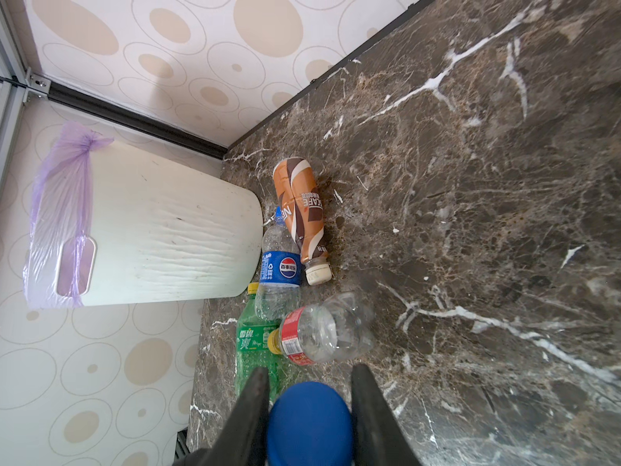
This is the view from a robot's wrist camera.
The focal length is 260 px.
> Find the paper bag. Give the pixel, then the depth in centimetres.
Not in the image
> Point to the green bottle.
[256, 343]
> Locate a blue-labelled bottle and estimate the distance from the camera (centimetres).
[279, 268], 35.7 cm
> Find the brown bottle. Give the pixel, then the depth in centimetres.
[298, 205], 33.9 cm
